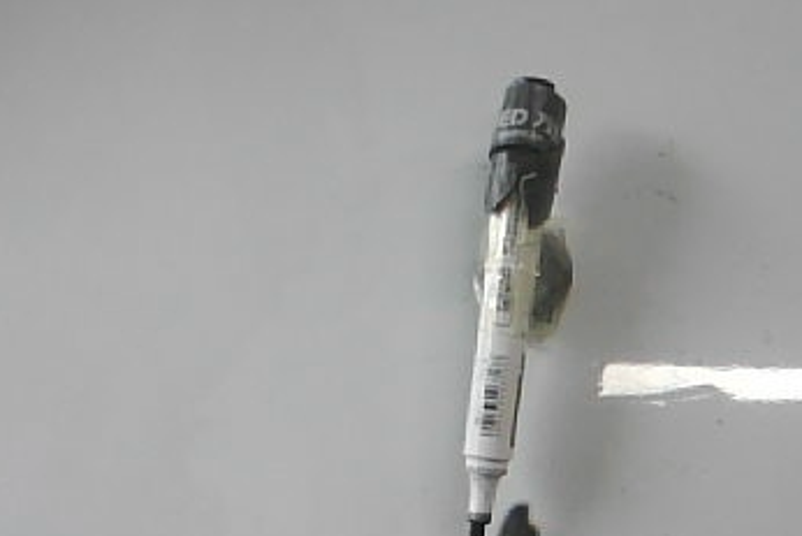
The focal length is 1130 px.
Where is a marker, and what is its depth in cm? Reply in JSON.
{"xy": [529, 121], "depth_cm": 28.6}
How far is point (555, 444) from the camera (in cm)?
35.3
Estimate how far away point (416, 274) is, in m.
0.360
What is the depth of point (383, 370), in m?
0.357
